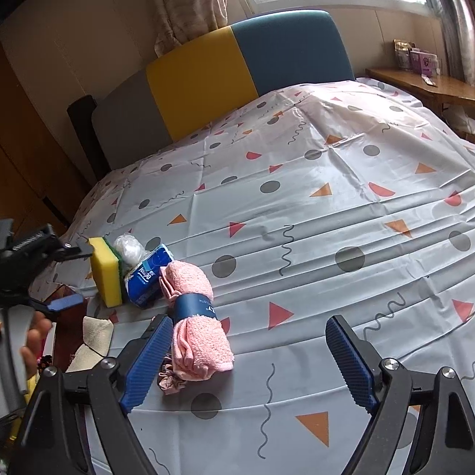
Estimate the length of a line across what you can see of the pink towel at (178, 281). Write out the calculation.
Physical size ≈ 5.0 cm
Endpoints: (159, 283), (207, 279)
Size in the image = √((207 − 159)² + (283 − 279)²) = 48 px
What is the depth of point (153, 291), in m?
0.25
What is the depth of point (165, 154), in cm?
57.5
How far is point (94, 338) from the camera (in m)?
0.22
